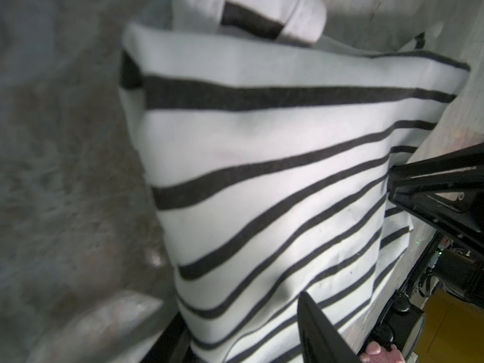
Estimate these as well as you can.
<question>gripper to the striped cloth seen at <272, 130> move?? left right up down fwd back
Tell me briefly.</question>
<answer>Looks like 0.7 cm to the right, 7.4 cm up and 0.4 cm back.</answer>
